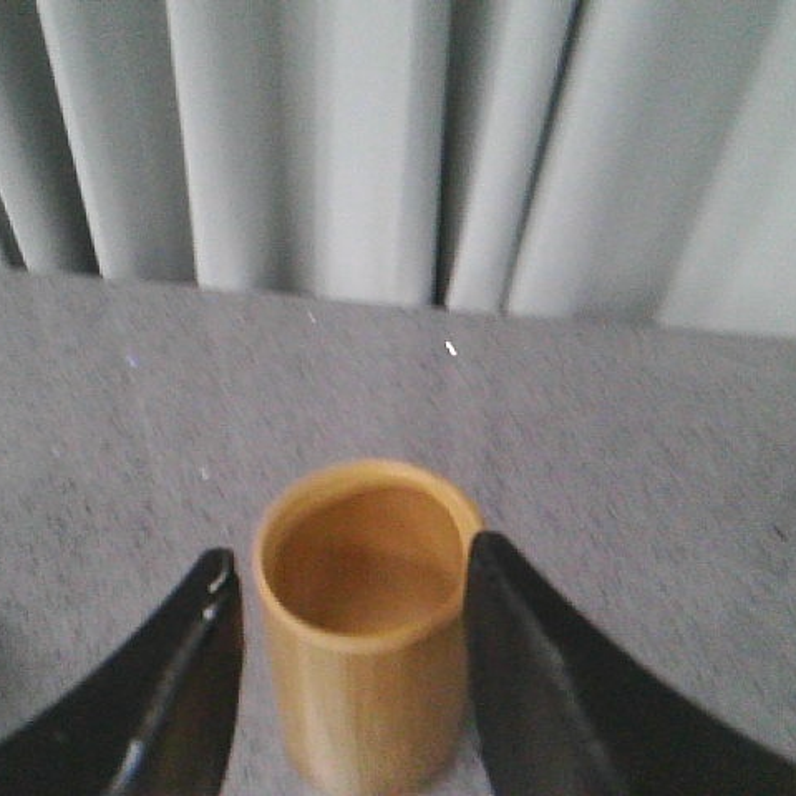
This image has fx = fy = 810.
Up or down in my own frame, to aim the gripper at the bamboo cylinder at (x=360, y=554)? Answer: Down
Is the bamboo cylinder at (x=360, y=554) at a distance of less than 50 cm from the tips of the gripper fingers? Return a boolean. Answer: True
